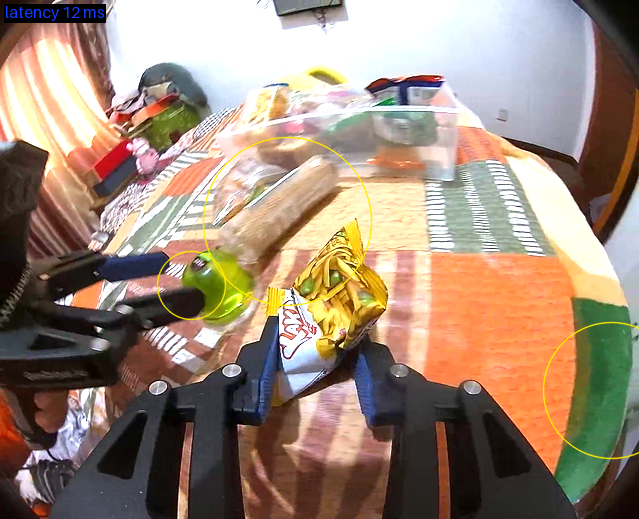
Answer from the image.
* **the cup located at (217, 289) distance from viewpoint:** 14.4 cm.
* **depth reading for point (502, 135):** 118.6 cm.
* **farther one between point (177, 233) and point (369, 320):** Point (177, 233).
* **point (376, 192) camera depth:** 20.4 cm.
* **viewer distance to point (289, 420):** 9.8 cm.
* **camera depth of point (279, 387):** 9.5 cm.
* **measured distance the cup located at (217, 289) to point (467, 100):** 180.3 cm.
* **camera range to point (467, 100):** 109.7 cm.
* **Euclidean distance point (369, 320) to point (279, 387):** 5.0 cm.
